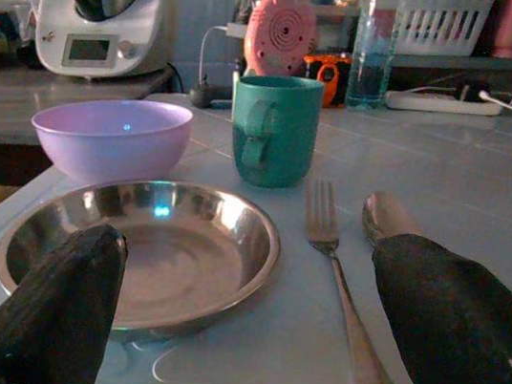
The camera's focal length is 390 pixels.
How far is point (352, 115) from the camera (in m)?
0.654
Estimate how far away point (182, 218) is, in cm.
28.7
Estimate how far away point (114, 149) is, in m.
0.299
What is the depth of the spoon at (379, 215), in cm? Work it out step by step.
Real size ≈ 3.5 cm
Endpoints: (363, 219), (407, 211)
Size in the image = √((407 − 363)² + (219 − 211)²) = 45 px
Depth = focal length × real size ÷ size in the image = 390 × 3.5 ÷ 45 = 30.3 cm
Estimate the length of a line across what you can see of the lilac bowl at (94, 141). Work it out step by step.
Real size ≈ 12.5 cm
Endpoints: (42, 146), (191, 133)
Size in the image = √((191 − 42)² + (146 − 133)²) = 150 px
